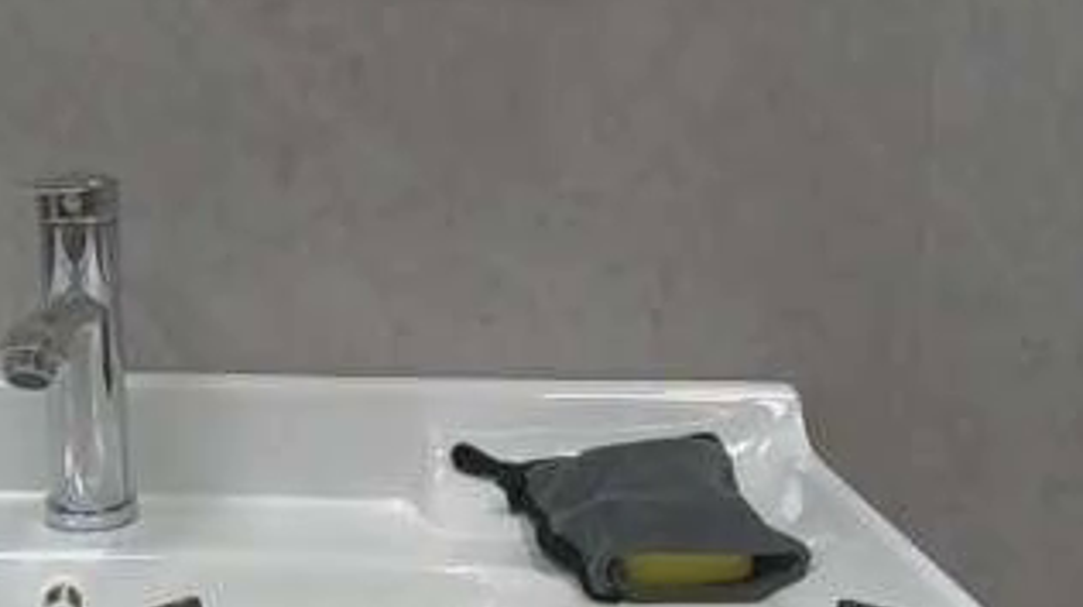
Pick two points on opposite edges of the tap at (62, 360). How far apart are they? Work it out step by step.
Physical size ≈ 19.2 cm
Edge pixels: (52, 180), (72, 529)
Apparent size = sqrt((72 - 52)^2 + (529 - 180)^2) = 350 px
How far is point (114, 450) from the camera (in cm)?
73.3
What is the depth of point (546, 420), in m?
0.786
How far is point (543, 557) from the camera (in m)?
0.702
